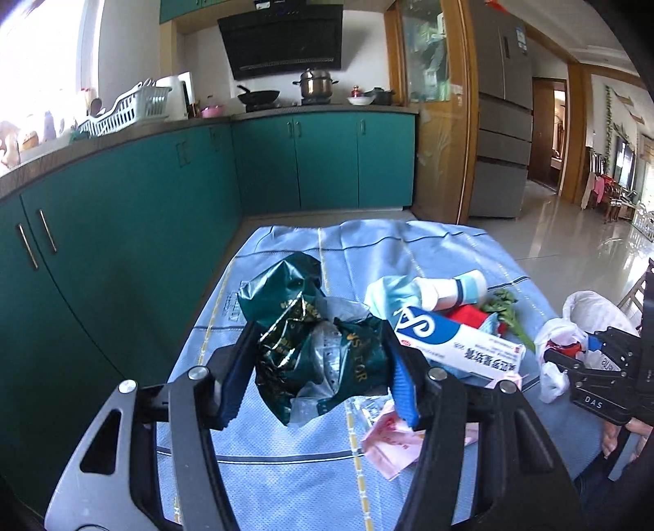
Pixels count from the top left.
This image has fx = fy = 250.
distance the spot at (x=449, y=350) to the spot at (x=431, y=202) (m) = 1.51
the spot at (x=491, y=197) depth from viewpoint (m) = 1.55
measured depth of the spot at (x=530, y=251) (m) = 1.27
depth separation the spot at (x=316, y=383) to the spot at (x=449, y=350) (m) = 0.09
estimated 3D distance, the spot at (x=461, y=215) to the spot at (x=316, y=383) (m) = 1.42
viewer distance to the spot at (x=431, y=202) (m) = 1.47
